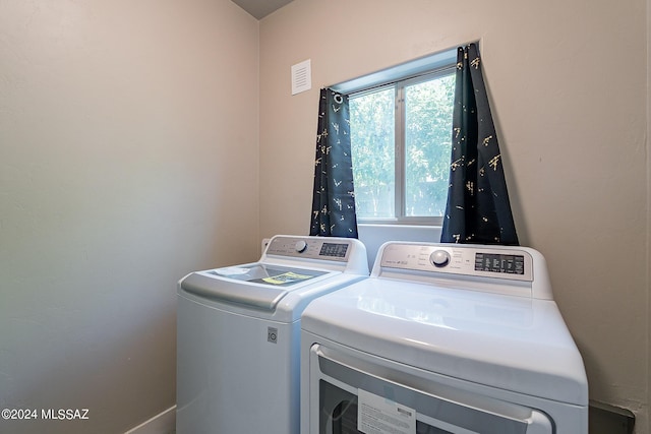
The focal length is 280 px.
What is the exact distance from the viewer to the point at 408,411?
640 mm

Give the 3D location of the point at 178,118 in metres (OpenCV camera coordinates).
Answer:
(-0.87, -0.59, 1.66)

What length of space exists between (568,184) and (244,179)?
1.85 m

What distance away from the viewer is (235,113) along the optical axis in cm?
200

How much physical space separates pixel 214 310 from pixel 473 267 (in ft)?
3.28

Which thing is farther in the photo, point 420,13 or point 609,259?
point 420,13

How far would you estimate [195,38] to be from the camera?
1.75 metres

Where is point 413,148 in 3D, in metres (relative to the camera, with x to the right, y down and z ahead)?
(0.52, -0.40, 1.64)

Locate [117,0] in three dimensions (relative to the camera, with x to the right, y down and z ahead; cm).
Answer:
(-104, -108, 140)

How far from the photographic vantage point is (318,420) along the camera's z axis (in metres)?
0.80

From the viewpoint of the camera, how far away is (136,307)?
4.87 ft

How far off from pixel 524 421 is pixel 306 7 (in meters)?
2.32

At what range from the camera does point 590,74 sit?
1077 millimetres

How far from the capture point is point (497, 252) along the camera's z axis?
1077mm

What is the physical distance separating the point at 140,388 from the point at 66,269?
0.75 m

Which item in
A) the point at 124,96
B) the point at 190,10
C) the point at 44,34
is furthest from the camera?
the point at 190,10

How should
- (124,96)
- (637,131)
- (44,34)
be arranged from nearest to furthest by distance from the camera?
(637,131), (44,34), (124,96)

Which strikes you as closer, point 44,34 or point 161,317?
point 44,34

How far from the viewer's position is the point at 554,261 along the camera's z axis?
3.76ft

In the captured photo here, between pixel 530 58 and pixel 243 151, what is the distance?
1729 millimetres

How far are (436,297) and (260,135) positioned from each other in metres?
1.76

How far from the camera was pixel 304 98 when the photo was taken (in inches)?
75.5
